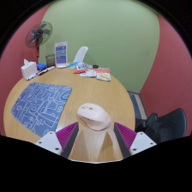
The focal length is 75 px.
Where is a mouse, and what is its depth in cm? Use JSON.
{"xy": [94, 116], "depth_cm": 20.3}
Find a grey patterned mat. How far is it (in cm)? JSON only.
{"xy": [43, 104], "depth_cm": 23.9}
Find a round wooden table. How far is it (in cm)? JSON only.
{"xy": [60, 73], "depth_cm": 43.4}
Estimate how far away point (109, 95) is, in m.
0.337
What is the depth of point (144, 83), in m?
1.392
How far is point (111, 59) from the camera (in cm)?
115.7
